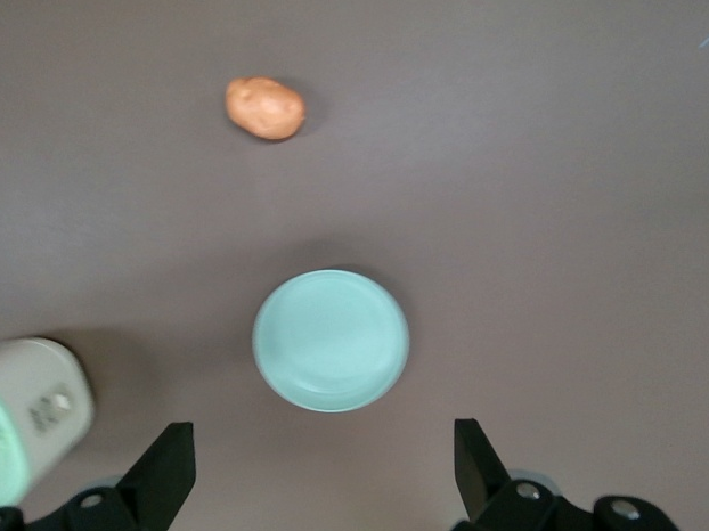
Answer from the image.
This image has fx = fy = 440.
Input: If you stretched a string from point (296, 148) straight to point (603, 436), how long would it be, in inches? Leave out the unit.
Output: 23.6
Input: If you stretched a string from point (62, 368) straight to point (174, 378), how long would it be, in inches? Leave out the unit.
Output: 5.4
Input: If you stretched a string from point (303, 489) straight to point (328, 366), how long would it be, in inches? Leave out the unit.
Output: 8.1
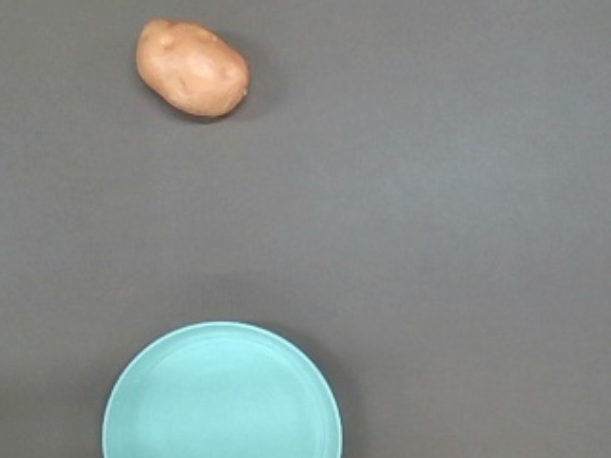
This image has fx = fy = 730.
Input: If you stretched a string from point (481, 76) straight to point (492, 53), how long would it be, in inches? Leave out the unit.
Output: 0.9
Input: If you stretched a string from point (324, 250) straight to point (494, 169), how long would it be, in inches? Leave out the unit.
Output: 6.4
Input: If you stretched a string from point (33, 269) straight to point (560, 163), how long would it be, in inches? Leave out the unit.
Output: 18.2
